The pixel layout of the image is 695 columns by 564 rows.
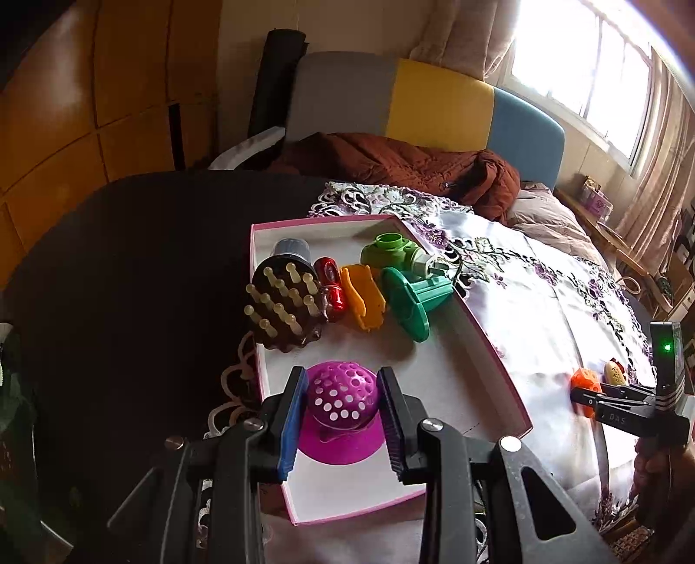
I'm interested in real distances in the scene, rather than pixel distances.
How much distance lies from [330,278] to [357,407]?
170 millimetres

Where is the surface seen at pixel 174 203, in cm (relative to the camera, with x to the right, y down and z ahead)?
(-29.7, -17.7, 38.4)

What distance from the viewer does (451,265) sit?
336 mm

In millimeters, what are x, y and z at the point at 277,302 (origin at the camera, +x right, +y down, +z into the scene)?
(-44, 0, 180)

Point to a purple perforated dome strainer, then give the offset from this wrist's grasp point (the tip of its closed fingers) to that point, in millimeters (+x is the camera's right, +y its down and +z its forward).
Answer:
(341, 399), offset (0, 0, -37)

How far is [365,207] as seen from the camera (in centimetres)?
40.1

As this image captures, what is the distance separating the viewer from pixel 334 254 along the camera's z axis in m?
0.31

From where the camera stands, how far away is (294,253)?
236 millimetres

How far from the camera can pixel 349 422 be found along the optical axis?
92 mm

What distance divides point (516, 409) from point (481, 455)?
15.5 cm

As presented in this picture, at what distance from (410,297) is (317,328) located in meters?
0.09

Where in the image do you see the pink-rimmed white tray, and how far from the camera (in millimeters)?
[441,368], 220 millimeters

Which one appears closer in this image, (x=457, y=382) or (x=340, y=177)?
(x=457, y=382)

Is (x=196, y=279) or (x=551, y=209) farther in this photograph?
(x=551, y=209)

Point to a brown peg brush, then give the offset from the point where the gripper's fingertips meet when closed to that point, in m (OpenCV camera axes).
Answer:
[282,304], offset (-0.040, -0.034, 0.050)

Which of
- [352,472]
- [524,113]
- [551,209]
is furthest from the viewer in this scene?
[524,113]

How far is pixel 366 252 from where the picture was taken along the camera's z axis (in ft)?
0.89

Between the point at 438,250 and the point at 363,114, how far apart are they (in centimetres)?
74.0

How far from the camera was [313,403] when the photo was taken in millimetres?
96

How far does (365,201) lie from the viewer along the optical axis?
40.6 centimetres
